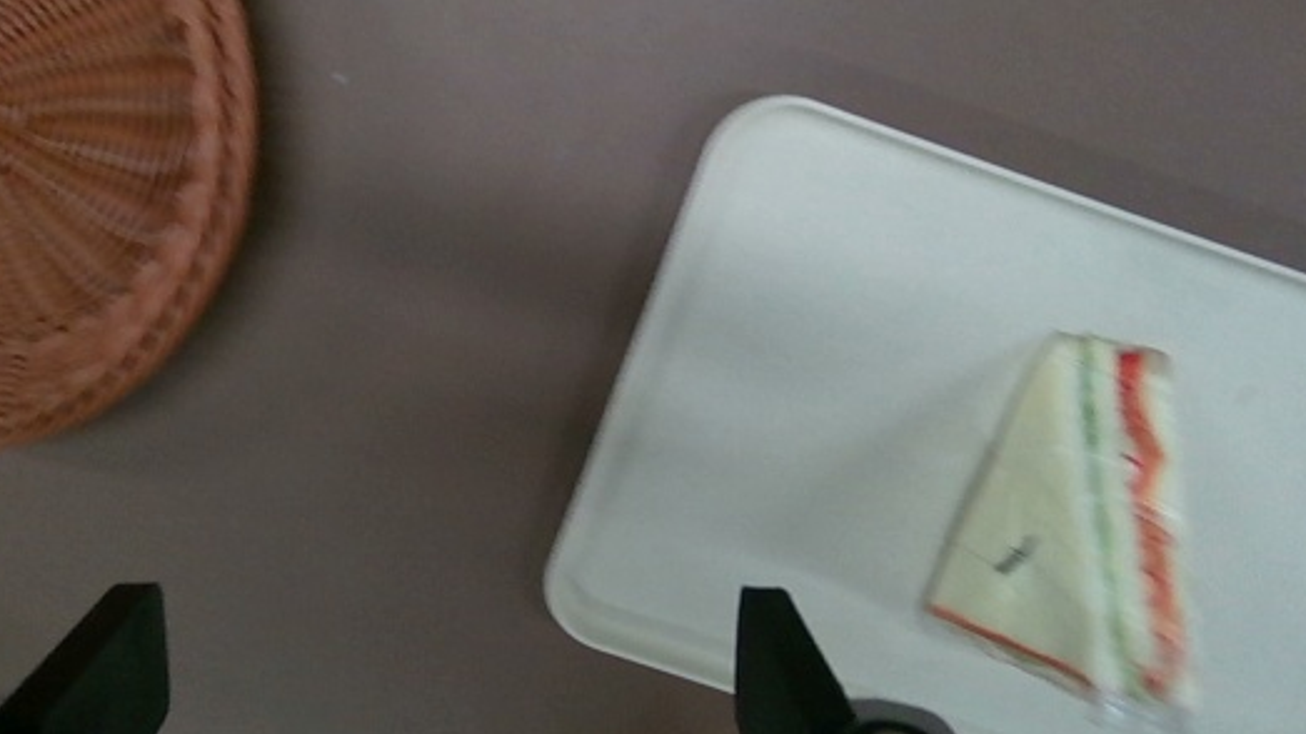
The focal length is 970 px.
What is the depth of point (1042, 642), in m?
0.43
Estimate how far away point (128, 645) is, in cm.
13.4
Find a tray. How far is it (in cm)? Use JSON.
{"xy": [797, 350], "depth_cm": 42.2}
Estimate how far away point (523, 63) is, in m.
0.41
